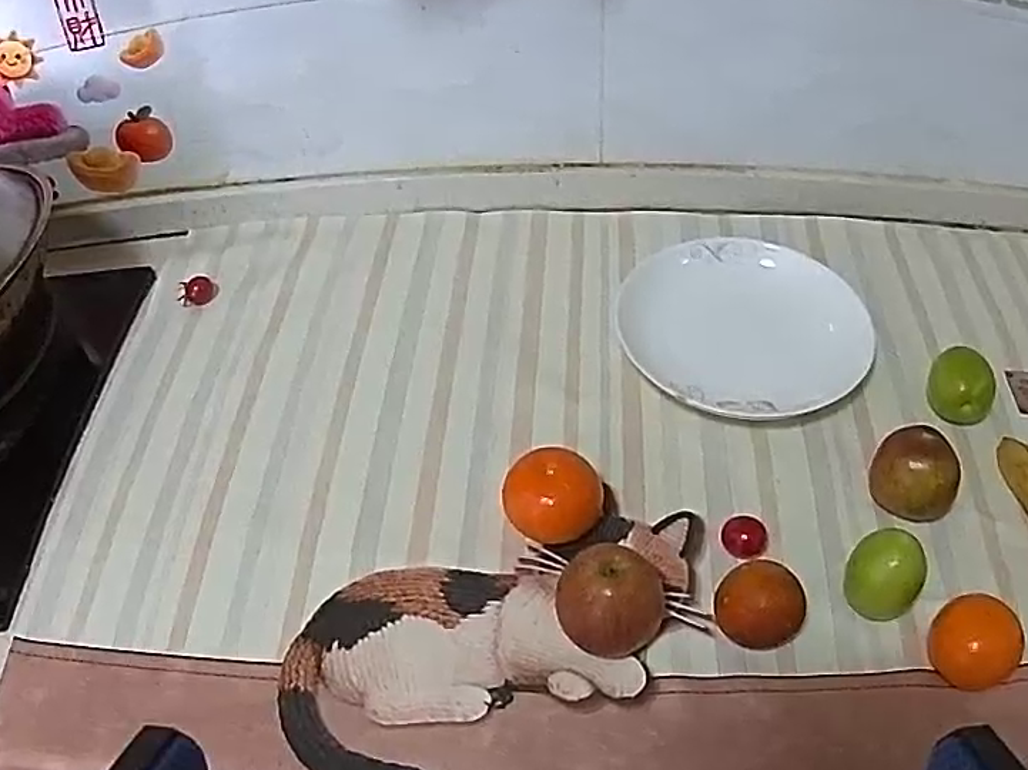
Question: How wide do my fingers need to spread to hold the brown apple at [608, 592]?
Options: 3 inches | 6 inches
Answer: 3 inches

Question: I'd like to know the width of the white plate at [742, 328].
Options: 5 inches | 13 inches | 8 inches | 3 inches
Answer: 8 inches

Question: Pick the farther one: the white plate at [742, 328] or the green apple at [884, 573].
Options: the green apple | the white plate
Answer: the white plate

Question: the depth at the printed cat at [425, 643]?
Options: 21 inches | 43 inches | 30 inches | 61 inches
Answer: 21 inches

